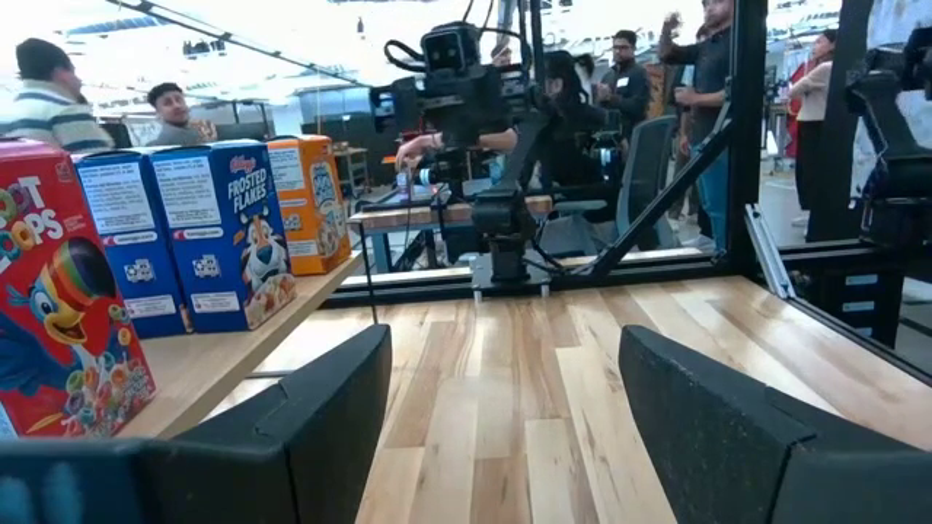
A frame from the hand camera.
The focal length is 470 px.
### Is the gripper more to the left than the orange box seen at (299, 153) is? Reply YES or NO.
NO

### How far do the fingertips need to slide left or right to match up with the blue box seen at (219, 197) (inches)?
Around 6.6 in left.

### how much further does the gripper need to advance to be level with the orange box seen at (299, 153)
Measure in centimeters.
Around 28.9 cm to go.

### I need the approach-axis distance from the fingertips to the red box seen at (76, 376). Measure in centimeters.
The red box seen at (76, 376) is 6.8 cm ahead.

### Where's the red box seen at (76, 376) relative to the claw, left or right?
Pretty sure it's left.

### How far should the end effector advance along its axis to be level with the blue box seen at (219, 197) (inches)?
Still 7.6 in.

